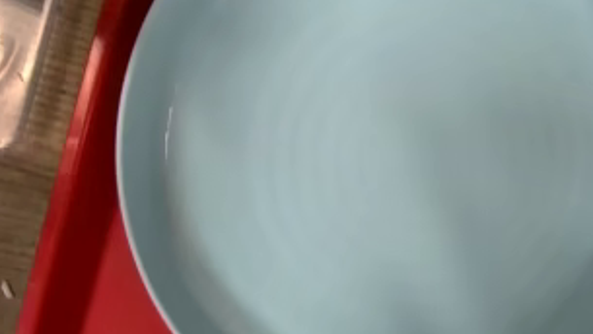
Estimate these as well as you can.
Q: Could you check if point (x=327, y=175) is closer to the camera than 30 cm?
(A) No
(B) Yes
A: (B) Yes
Q: What's the range from the camera to point (x=137, y=18)?
(A) 5.2 cm
(B) 9.9 cm
(C) 18.8 cm
A: (C) 18.8 cm
Q: Point (x=549, y=10) and point (x=137, y=18): distance?
(A) 6.8 cm
(B) 24.4 cm
(C) 46.1 cm
(D) 12.9 cm
A: (D) 12.9 cm
Q: Using depth, how far is point (x=286, y=185) from point (x=327, y=175), in cm?
A: 1.3 cm.
Q: Estimate depth: point (x=39, y=257).
(A) 84.6 cm
(B) 18.7 cm
(C) 39.8 cm
(D) 8.8 cm
A: (B) 18.7 cm
Q: Quick one: depth of point (x=308, y=230)?
(A) 28.8 cm
(B) 20.3 cm
A: (B) 20.3 cm
Q: What distance is point (x=549, y=10) from the camera at?
(A) 20.1 cm
(B) 35.6 cm
A: (A) 20.1 cm
